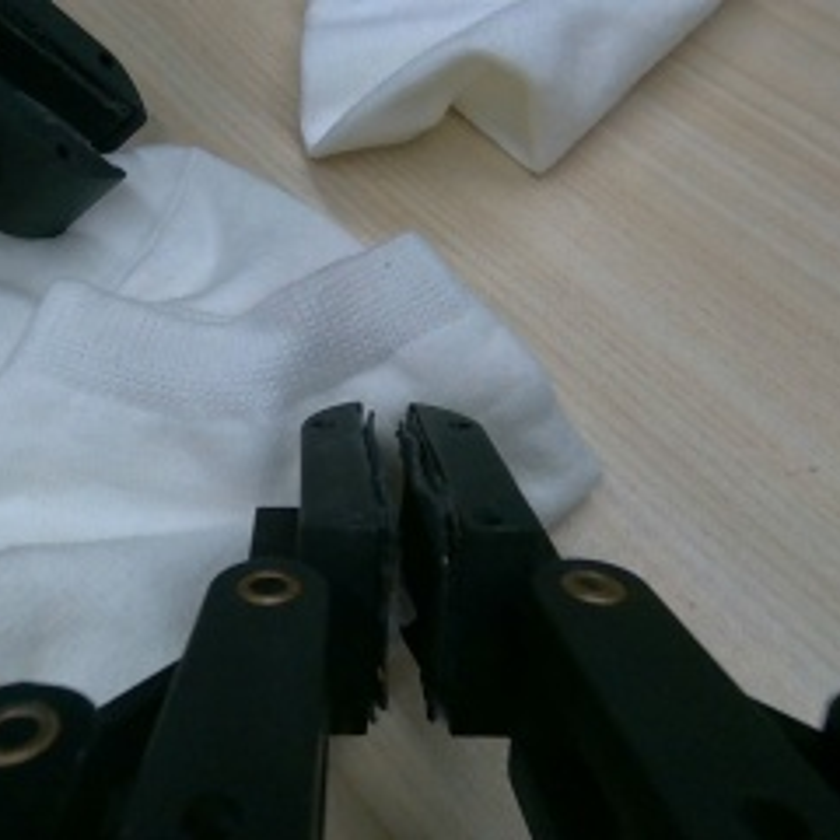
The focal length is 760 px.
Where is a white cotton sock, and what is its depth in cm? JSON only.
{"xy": [526, 61], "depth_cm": 13.0}
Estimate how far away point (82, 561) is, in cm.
9.4
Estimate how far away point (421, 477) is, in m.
0.08
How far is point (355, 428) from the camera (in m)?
0.09
